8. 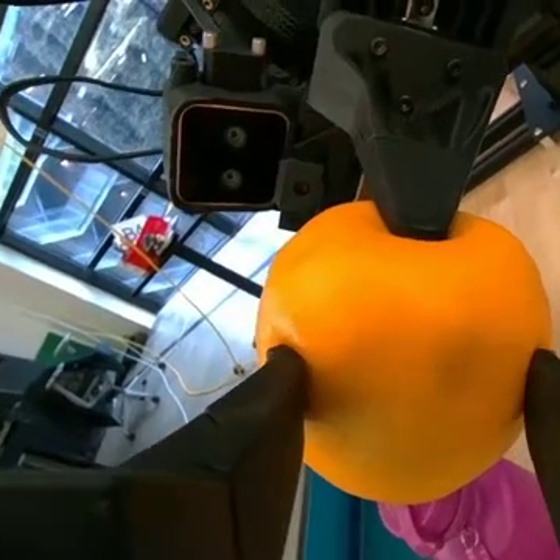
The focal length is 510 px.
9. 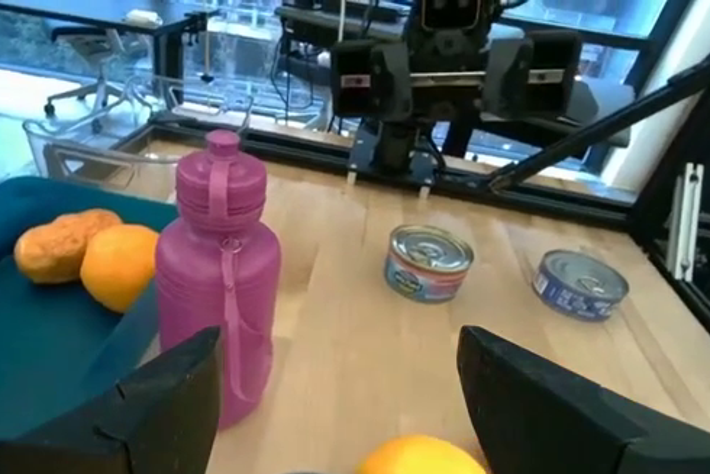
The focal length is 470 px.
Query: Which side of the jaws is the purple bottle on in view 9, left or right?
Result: left
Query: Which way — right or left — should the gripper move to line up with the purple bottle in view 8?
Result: right
